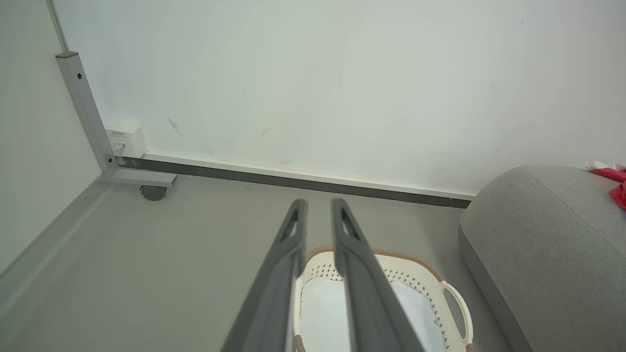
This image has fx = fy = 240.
(1) What's the range from the camera to the basket at (x=413, y=262)? (in centimetres) Answer in a sentence.
Solution: Seen from the camera, the basket at (x=413, y=262) lies at a depth of 50.2 cm.
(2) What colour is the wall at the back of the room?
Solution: White
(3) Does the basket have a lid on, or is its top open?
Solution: The top of the basket is open.
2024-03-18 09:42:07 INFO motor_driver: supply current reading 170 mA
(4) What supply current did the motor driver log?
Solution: 170 mA
(5) Tell me the distance from the viewpoint to the surface at (x=400, y=197). (in centimetres) Answer in a sentence.
Solution: The picture puts the surface at (x=400, y=197) at a depth of 89.1 cm.
(6) Compute the depth of the floor at (x=146, y=273) in camera coordinates. (in centimetres) Answer in a sentence.
Solution: The estimated depth of the floor at (x=146, y=273) from the camera is 53.2 cm.
(7) Which is further off, the surface at (x=237, y=80) or the surface at (x=168, y=164)? Answer in a sentence.
Solution: From the camera's viewpoint, the farther of the surface at (x=237, y=80) and the surface at (x=168, y=164) is the surface at (x=168, y=164).
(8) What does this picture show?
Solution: A gripper's two fingers point over a cream basket on a plain floor, with a grey upholstered piece of furniture holding some red fabric on the right and a white wall behind.
